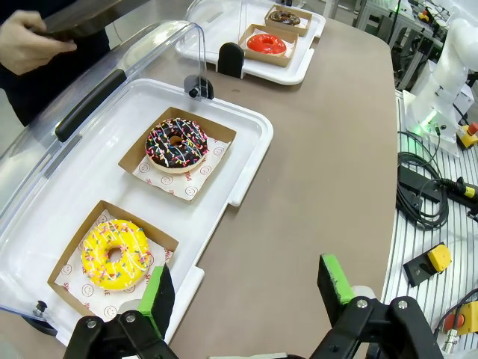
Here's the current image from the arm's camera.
After a pan to centre the yellow donut located at (118, 274) that goes twice as far as needed, on which side of centre does the yellow donut located at (118, 274) end up, left or right? Answer: right
In a left-to-right mirrored copy of this picture, which half holds the part of the shallow brown cardboard tray located at (153, 233): left or right? Answer: right
